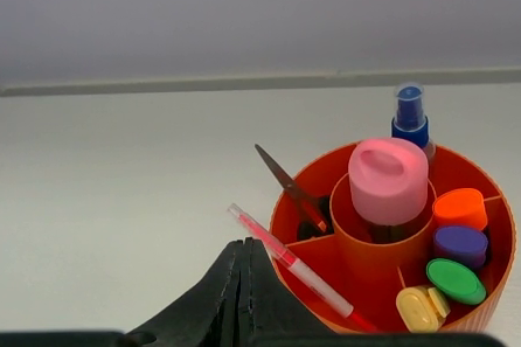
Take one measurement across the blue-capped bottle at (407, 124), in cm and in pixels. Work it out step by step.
Real size: about 2.1 cm
Edge pixels: (391, 128), (428, 120)
Apparent size = sqrt((428 - 391)^2 + (128 - 120)^2) = 38 px
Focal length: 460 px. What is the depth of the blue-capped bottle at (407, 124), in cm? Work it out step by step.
Distance = focal length * real size / apparent size = 460 * 2.1 / 38 = 25.4 cm
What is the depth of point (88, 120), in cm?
60.4
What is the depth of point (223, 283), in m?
0.107
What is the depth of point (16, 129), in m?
0.635
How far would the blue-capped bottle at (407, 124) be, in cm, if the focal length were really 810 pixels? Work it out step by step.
Distance = focal length * real size / apparent size = 810 * 2.1 / 38 = 44.8 cm
